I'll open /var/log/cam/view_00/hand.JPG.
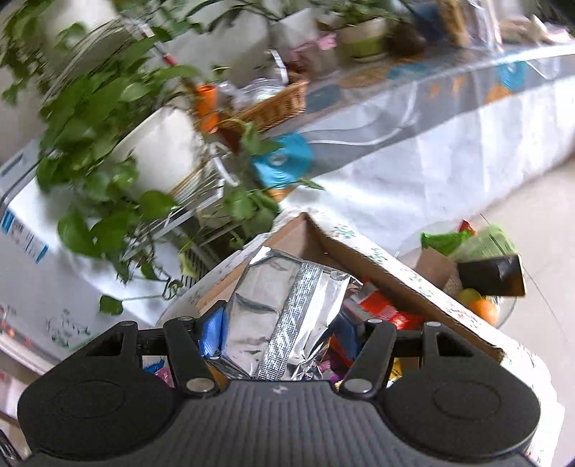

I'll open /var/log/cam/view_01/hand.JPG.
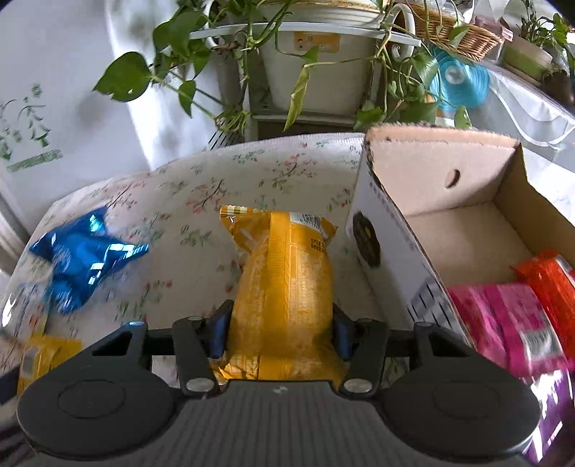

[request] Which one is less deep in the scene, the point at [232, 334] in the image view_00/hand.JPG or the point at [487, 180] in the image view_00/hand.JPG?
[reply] That's the point at [232, 334] in the image view_00/hand.JPG.
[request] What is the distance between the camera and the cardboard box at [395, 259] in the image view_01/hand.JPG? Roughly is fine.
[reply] 129 mm, roughly.
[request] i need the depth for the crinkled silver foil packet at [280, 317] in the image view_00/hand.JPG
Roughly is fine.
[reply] That's 118 mm.
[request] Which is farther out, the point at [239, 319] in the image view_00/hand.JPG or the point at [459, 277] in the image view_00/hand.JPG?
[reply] Farther: the point at [459, 277] in the image view_00/hand.JPG
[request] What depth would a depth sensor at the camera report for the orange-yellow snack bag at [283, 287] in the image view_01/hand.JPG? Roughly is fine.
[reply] Somewhere near 112 mm.
